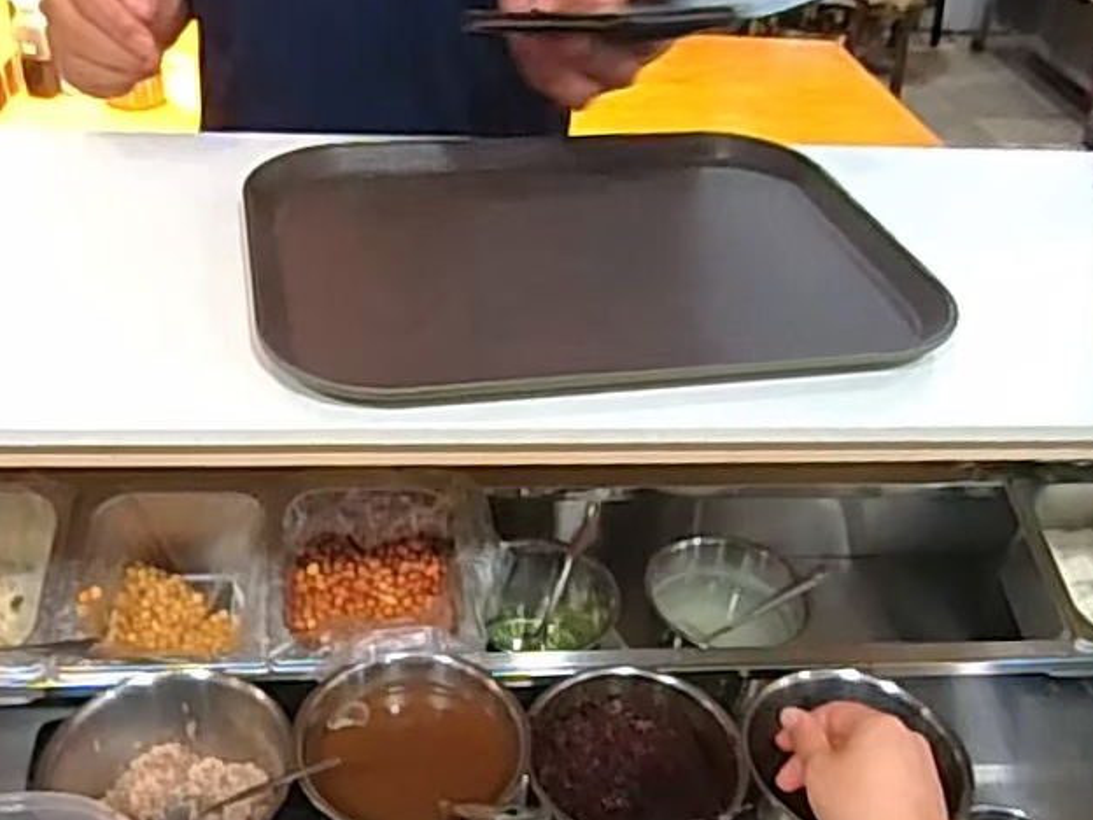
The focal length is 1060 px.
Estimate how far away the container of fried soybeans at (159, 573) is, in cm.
84.1
